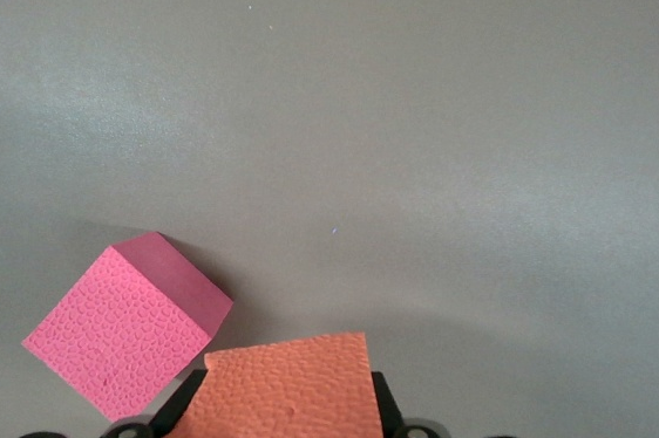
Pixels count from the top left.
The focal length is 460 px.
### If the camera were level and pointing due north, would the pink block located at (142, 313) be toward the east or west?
west

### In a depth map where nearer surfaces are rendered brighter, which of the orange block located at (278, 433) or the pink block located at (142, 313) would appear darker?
the pink block

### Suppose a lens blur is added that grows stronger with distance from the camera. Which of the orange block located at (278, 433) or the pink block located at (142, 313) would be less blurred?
the orange block

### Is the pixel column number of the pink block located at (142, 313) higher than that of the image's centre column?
no

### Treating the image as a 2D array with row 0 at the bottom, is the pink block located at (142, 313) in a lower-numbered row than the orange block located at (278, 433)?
no

